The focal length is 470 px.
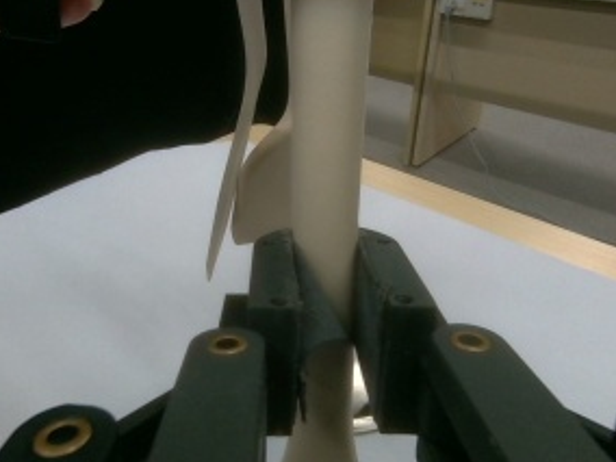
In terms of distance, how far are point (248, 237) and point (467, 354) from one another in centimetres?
24.0

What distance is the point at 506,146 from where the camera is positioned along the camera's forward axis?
83.32 inches

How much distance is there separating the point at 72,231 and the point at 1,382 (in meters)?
0.181

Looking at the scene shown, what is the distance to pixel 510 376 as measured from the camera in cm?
6.5

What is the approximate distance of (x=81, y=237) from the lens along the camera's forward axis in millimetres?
452

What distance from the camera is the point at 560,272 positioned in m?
0.429

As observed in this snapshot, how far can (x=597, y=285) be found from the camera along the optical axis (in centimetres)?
41.6

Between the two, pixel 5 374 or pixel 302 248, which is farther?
pixel 5 374

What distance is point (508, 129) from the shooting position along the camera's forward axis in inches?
89.13

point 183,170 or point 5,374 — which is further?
point 183,170

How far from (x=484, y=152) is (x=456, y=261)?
70.04 inches

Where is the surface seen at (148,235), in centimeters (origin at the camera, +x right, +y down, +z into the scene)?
(-15.8, 0.4, 45.8)

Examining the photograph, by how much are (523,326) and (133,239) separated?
1.156 feet

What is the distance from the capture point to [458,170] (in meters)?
1.949

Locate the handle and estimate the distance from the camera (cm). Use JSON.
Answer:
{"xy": [330, 107], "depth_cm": 9.2}

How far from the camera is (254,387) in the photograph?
0.201 feet

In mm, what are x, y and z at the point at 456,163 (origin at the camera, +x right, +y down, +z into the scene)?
(610, -278, 1994)

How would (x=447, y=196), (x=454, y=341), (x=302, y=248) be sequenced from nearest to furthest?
(x=454, y=341), (x=302, y=248), (x=447, y=196)
